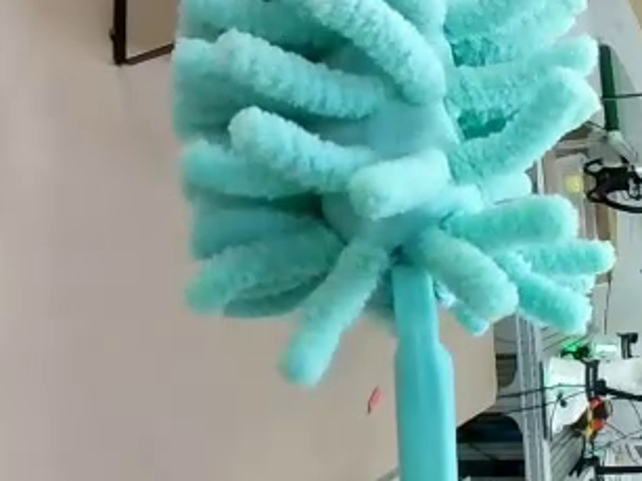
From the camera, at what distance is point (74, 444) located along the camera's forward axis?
0.46 metres

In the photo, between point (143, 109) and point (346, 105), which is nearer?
point (346, 105)

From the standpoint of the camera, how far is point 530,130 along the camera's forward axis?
0.448 feet

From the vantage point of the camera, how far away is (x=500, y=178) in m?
0.14

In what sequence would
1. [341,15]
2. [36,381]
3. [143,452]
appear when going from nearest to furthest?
[341,15], [36,381], [143,452]

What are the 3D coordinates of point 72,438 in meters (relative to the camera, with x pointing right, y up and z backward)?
(-0.161, -0.121, -0.453)

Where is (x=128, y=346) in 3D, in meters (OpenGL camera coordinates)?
(-0.135, -0.070, -0.513)

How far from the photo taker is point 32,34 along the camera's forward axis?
0.46 metres

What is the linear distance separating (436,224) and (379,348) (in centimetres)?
74.6

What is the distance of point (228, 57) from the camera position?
4.84 inches

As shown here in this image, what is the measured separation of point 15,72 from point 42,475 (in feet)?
0.82

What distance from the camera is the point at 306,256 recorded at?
0.13m

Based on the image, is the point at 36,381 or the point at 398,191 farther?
the point at 36,381

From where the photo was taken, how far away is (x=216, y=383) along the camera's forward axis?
1.940ft

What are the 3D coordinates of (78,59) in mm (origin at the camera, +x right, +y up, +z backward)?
(-168, 127, -496)

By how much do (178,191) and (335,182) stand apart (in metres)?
0.47

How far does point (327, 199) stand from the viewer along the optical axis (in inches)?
5.24

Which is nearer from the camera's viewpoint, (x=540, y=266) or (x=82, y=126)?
(x=540, y=266)

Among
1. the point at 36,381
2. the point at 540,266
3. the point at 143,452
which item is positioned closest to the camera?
the point at 540,266

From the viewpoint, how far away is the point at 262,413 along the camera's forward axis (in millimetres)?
640

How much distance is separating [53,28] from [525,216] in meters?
0.43

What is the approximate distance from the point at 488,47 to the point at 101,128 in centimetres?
41.8

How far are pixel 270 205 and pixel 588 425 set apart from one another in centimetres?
246.0
